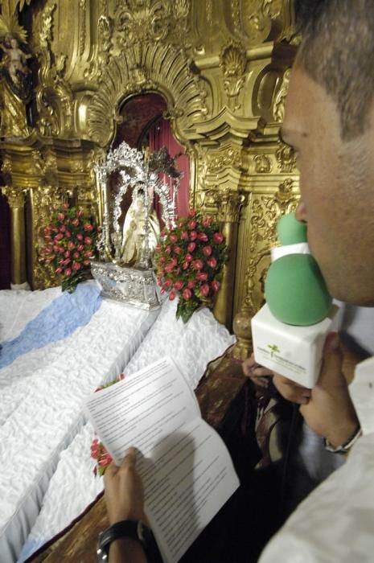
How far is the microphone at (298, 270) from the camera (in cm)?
53.2
